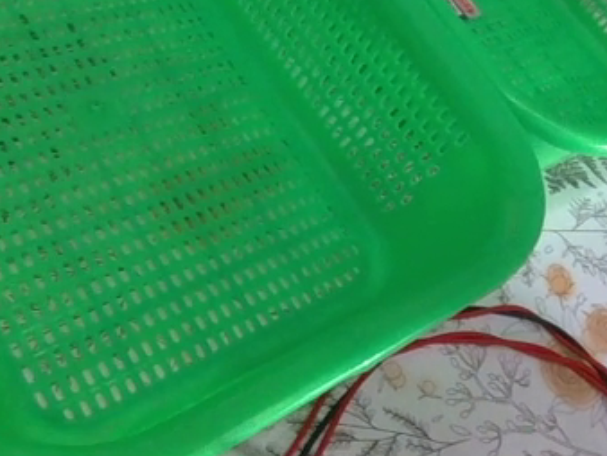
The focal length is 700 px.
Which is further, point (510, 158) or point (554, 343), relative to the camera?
point (554, 343)

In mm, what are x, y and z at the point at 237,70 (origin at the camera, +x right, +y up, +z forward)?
(-37, 89, 405)

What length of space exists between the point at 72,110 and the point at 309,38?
5.03 inches

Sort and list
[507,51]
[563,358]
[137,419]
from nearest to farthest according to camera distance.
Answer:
[137,419] → [563,358] → [507,51]

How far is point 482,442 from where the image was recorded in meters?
0.34

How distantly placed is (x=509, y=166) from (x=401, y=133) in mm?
66

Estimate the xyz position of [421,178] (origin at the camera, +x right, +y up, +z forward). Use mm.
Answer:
(59, 24, 345)

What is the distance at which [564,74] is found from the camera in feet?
1.63

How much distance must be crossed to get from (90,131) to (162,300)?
0.10 meters

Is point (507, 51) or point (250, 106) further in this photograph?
point (507, 51)

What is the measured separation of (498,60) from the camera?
0.48 meters

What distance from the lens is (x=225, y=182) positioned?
14.36 inches

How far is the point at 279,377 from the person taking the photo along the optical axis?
222mm

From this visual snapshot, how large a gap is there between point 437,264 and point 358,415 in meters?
0.08

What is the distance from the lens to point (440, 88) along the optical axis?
0.33 meters

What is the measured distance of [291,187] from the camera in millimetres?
375

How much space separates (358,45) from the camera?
0.36 m

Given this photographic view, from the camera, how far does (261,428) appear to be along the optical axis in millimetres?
212

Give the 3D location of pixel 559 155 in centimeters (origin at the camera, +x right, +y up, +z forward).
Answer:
(13.0, 3.7, 34.7)

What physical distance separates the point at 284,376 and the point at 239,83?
0.22m

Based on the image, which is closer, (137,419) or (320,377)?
(320,377)

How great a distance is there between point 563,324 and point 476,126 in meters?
0.14

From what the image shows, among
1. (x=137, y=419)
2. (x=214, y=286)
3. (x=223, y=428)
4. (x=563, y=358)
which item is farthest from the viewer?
(x=563, y=358)
